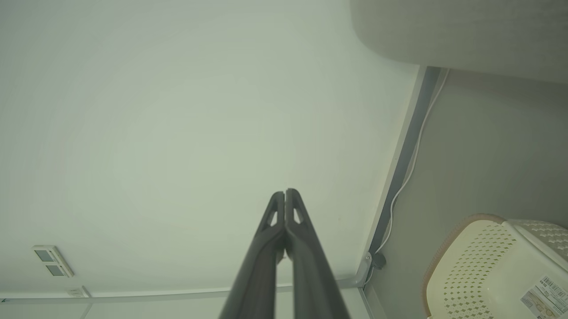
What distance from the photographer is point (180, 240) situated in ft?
2.564

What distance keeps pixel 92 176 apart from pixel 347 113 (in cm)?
77.0

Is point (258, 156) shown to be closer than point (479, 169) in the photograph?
No

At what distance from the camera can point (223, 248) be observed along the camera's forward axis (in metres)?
0.829

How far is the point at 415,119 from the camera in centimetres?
66.7

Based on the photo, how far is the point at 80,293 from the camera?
2.759 ft

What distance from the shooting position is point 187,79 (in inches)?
21.29

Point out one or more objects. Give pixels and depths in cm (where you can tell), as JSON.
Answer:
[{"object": "seat", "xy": [466, 35]}, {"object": "basket", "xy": [488, 266], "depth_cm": 40.9}, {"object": "wall panel", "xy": [51, 260], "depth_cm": 74.5}]

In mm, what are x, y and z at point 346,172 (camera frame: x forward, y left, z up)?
(738, -220, -39)

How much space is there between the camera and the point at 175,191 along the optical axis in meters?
0.686

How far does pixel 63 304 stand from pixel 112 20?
1.086 meters

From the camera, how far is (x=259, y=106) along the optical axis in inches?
23.52

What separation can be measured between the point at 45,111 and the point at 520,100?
1.057 m

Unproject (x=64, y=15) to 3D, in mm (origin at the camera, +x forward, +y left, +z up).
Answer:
(434, 468, 315)

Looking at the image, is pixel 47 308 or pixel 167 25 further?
pixel 47 308

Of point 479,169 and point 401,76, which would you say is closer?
point 479,169

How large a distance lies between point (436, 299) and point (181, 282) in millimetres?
884

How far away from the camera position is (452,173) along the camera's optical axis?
549 mm
